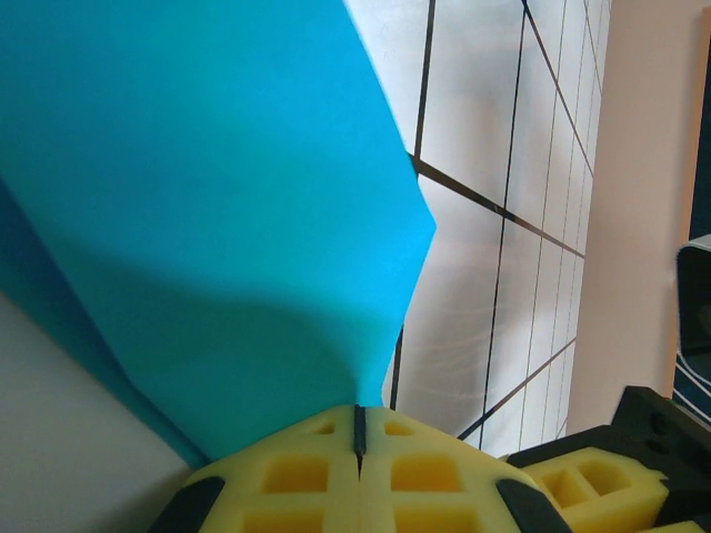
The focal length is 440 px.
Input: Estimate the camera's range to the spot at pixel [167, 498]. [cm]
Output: 6.7 centimetres
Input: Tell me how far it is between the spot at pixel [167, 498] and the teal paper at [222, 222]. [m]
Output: 0.043 metres
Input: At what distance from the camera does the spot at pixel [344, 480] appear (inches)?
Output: 2.5 inches
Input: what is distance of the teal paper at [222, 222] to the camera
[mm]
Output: 65 millimetres
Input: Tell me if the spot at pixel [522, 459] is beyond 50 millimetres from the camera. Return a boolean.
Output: true
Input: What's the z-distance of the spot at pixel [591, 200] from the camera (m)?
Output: 0.590 metres
